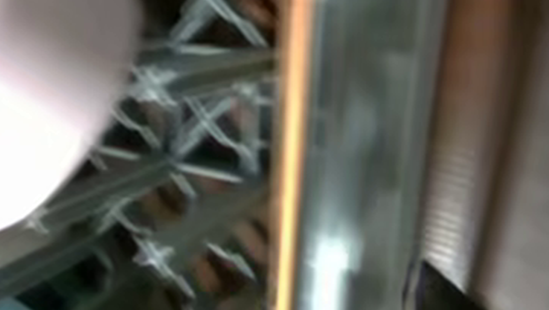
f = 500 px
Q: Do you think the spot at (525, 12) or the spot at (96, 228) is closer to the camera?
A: The spot at (525, 12)
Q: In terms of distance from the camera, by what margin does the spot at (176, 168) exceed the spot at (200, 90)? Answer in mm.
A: 84 millimetres
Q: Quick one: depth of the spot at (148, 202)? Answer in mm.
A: 258 millimetres
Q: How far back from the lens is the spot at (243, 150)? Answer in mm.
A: 222 millimetres
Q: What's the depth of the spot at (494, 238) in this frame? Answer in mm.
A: 196 millimetres
